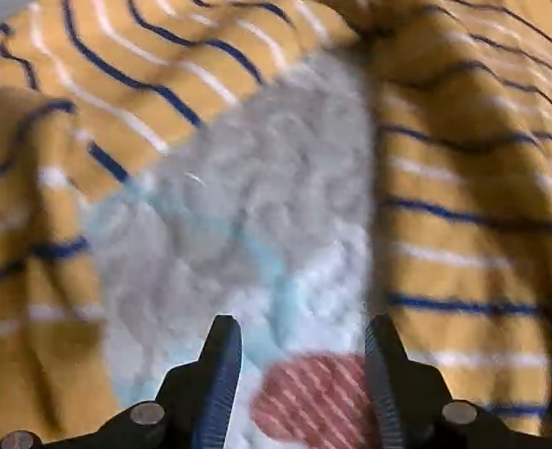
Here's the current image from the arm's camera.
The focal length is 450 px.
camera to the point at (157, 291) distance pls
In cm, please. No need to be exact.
16 cm, roughly.
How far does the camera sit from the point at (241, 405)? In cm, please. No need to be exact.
The point at (241, 405) sits about 16 cm away.
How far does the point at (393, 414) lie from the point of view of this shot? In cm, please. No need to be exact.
8 cm, roughly.
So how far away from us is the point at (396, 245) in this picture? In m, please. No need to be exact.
Around 0.17 m.
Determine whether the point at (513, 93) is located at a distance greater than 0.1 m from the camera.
yep
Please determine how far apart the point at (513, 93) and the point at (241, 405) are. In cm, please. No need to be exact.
22 cm or so.
